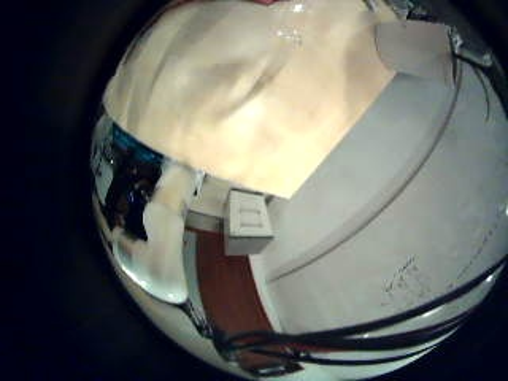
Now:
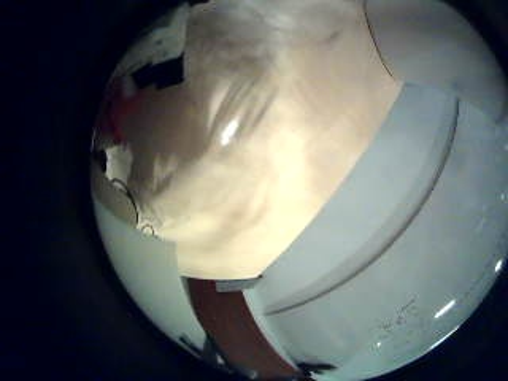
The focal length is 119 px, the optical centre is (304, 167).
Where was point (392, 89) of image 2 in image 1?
[388, 75]
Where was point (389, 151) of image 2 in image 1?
[394, 128]
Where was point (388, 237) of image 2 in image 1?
[390, 195]
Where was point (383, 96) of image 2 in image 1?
[382, 77]
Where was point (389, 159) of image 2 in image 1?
[393, 134]
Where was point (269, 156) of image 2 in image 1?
[332, 89]
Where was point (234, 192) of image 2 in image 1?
[316, 100]
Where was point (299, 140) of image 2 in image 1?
[343, 86]
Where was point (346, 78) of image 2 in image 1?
[363, 67]
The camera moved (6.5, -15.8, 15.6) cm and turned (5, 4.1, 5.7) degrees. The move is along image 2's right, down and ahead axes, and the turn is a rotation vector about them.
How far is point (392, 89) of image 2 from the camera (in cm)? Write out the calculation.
Same point in image 1: (388, 75)
Lens distortion: too large to triangulate
Estimated depth ~ 15.4 cm
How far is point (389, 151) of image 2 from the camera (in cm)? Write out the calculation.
Same point in image 1: (394, 128)
Lens distortion: too large to triangulate
Estimated depth ~ 51.6 cm
